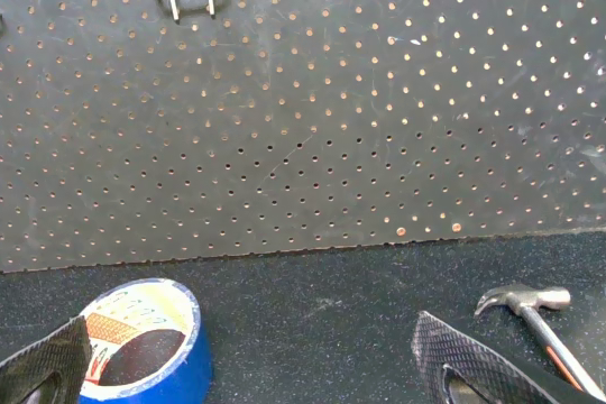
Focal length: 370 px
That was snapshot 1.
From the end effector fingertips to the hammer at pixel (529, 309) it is 25 centimetres.
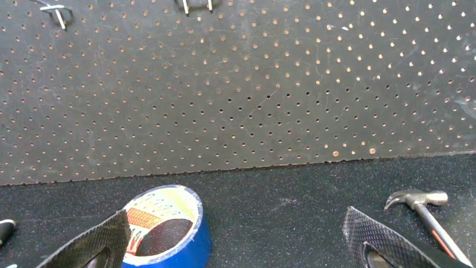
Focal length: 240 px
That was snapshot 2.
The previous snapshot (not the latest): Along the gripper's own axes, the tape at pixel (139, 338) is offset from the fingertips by 9 centimetres to the left, 15 centimetres down and 13 centimetres forward.
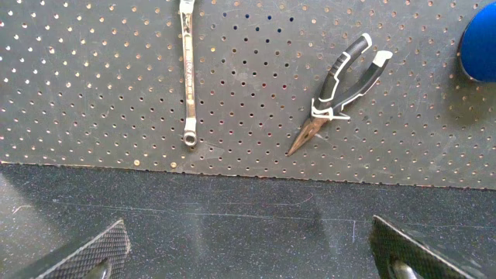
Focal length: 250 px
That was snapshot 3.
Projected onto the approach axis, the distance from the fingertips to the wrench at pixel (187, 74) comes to 23 centimetres.
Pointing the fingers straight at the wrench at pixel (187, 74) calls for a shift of 8 centimetres to the left and 1 centimetre up.
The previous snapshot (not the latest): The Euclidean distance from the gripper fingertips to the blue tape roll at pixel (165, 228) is 21 centimetres.
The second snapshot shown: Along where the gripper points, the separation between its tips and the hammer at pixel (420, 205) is 12 centimetres.
